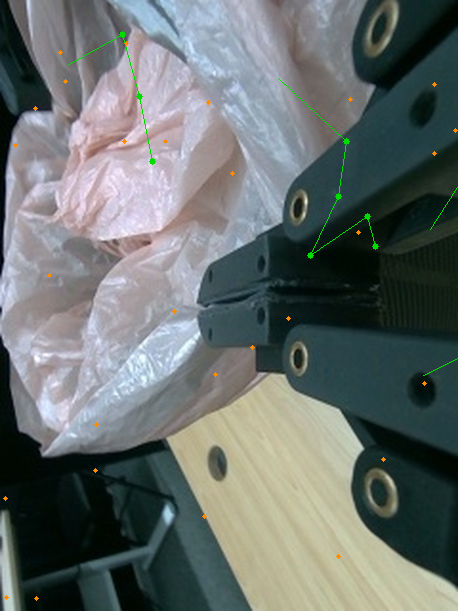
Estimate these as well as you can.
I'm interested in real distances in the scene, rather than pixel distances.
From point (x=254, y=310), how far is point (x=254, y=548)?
Approx. 50.6 centimeters
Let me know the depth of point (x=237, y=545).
Approx. 51.9 centimeters
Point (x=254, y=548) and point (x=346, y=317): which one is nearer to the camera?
Point (x=346, y=317)
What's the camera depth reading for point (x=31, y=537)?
Approx. 188.7 centimeters
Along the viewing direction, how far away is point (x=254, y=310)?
Approx. 8.8 centimeters
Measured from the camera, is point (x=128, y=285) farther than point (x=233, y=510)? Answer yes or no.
No
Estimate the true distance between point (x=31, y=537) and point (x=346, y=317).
Approx. 232.8 centimeters
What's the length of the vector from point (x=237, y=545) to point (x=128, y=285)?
Approx. 46.9 centimeters
